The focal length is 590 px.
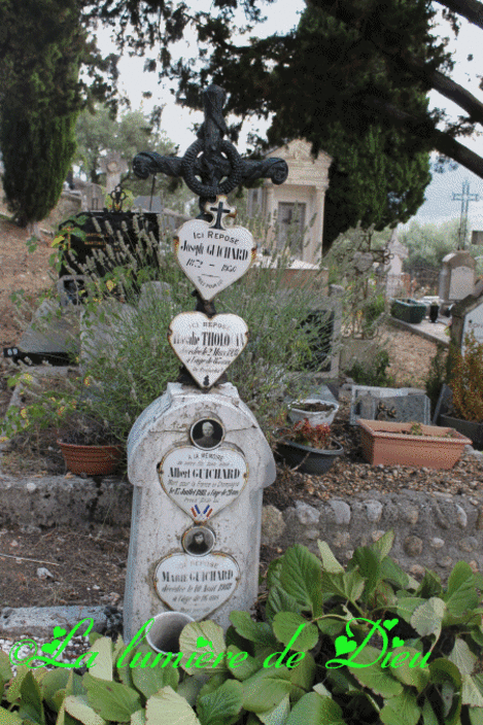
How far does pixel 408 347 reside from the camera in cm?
1070

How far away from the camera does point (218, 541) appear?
7.57 ft

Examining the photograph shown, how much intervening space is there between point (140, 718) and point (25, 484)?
6.32 feet

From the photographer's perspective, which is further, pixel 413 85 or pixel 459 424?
pixel 413 85

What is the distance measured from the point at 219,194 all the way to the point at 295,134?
16.1ft

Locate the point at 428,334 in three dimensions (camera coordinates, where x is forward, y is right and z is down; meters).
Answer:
(11.85, 3.75, -0.57)

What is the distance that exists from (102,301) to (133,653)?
2.69 m

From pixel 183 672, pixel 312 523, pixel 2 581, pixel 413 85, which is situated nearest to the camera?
pixel 183 672

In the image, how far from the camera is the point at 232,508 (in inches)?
90.7

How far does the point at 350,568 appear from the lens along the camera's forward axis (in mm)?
2287

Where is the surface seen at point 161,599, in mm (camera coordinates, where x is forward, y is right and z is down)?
(2271, -308, 911)

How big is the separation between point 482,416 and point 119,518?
3.44 m

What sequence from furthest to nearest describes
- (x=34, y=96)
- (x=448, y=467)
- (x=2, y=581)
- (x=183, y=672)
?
1. (x=34, y=96)
2. (x=448, y=467)
3. (x=2, y=581)
4. (x=183, y=672)

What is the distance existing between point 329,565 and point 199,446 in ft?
2.16

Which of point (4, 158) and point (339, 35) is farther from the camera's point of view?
point (4, 158)

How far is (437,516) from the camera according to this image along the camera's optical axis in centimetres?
357

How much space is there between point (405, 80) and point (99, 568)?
565 centimetres

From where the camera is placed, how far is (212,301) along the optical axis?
2348mm

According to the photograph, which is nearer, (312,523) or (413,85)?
(312,523)

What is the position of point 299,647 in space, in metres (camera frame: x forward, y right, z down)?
(1.90, 0.19, 0.92)

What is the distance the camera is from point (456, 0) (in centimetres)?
556

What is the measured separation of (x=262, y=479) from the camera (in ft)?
7.63

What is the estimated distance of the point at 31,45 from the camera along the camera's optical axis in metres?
8.01
